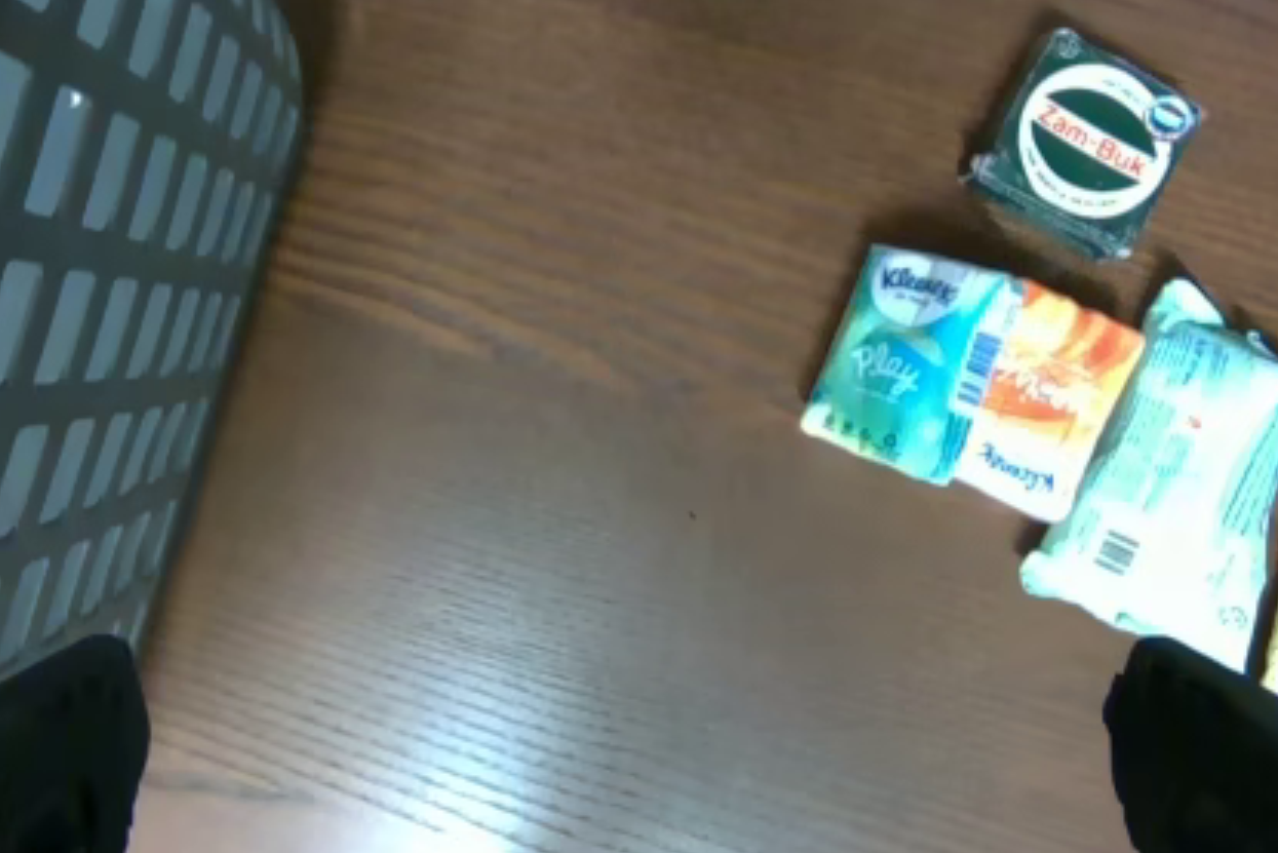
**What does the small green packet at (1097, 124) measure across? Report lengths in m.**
0.061 meters

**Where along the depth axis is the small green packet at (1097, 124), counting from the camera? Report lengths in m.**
0.358 meters

